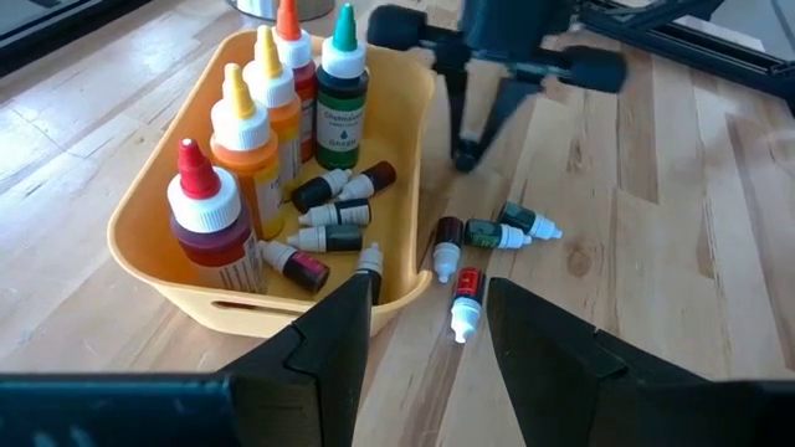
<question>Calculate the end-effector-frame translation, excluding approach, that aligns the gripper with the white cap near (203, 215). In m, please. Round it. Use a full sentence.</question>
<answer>Pointing the fingers straight at the white cap near (203, 215) calls for a shift of 0.09 m to the left and 0.00 m up.</answer>
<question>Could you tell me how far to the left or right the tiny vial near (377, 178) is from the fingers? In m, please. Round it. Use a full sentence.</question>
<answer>Seen from the wrist camera, the tiny vial near (377, 178) is offset from the fingertips by 0.03 m to the left.</answer>
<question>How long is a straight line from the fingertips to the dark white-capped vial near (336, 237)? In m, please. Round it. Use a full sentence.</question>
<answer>The dark white-capped vial near (336, 237) is located 0.16 m from the end effector's fingertips.</answer>
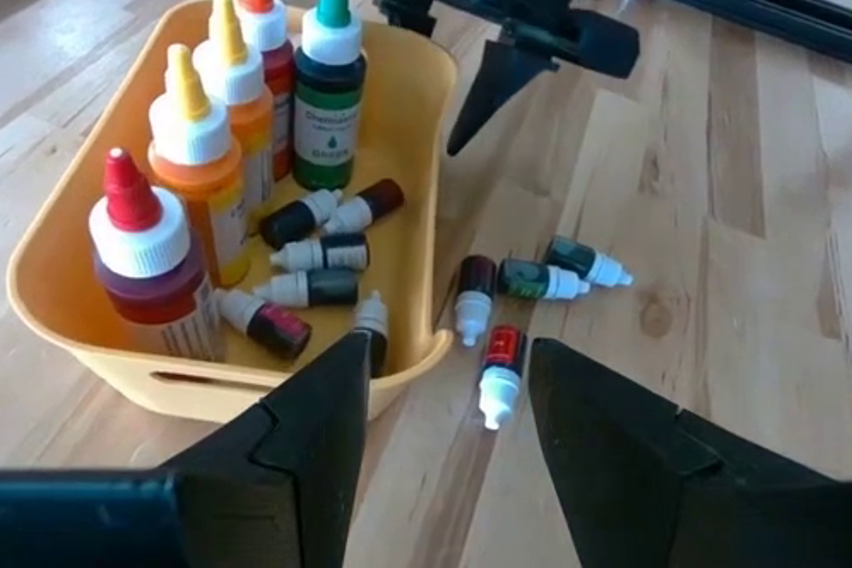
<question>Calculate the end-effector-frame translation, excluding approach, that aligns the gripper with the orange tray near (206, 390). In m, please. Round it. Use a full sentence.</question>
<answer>Pointing the fingers straight at the orange tray calls for a shift of 0.08 m to the left and 0.05 m down.</answer>
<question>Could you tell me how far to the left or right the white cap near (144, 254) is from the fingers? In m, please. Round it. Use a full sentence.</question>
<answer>Seen from the wrist camera, the white cap near (144, 254) is offset from the fingertips by 0.09 m to the left.</answer>
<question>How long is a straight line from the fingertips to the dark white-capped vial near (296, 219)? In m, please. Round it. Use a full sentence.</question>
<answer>The dark white-capped vial near (296, 219) is located 0.19 m from the end effector's fingertips.</answer>
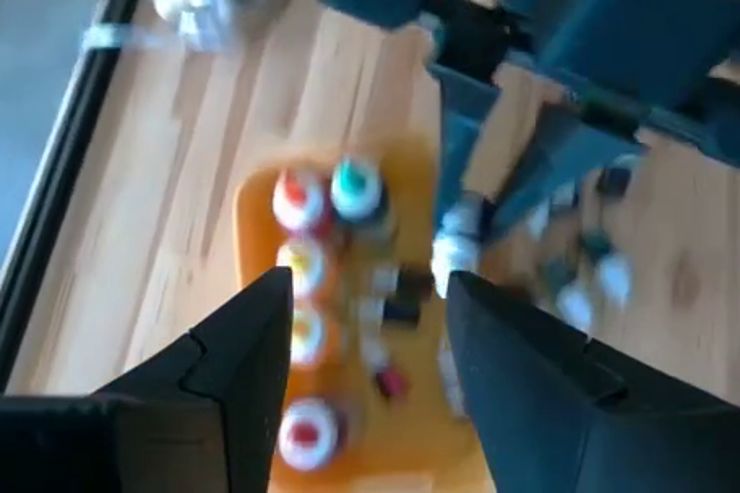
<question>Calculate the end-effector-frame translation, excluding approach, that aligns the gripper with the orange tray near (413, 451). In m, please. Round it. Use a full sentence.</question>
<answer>Pointing the fingers straight at the orange tray calls for a shift of 0.04 m to the right and 0.20 m down.</answer>
